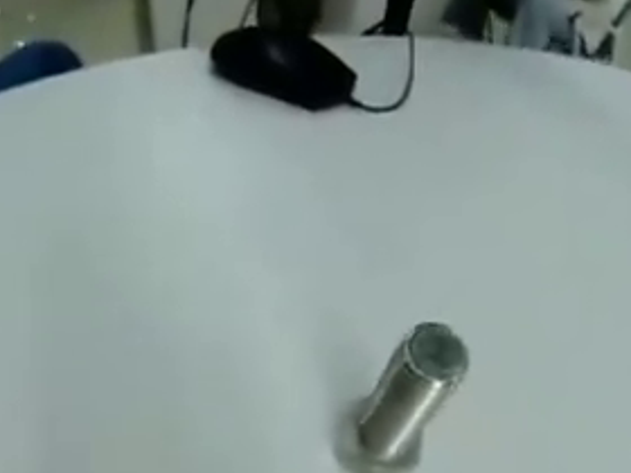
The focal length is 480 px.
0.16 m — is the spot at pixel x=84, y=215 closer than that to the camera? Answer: no
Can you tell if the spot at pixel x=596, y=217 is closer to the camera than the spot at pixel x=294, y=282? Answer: no
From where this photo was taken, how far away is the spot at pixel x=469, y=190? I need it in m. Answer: 0.272 m
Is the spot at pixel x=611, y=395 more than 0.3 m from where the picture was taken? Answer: no
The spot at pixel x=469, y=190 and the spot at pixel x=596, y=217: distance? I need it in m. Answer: 0.095 m
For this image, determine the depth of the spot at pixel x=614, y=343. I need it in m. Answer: 0.209 m
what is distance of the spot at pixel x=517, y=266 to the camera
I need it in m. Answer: 0.234 m
